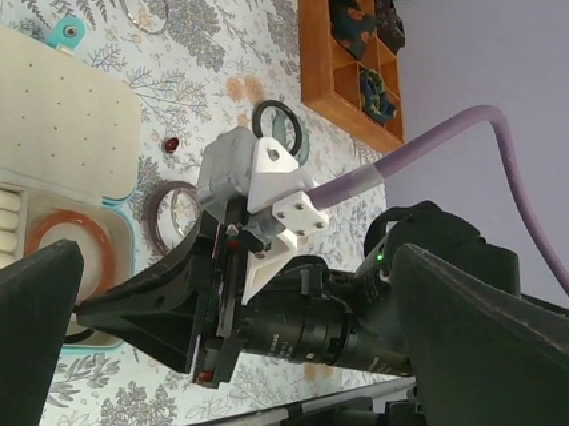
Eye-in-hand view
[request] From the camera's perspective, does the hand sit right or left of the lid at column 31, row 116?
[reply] right
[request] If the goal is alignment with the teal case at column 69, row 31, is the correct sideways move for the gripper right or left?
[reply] left
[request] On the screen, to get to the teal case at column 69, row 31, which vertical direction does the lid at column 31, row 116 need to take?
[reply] up
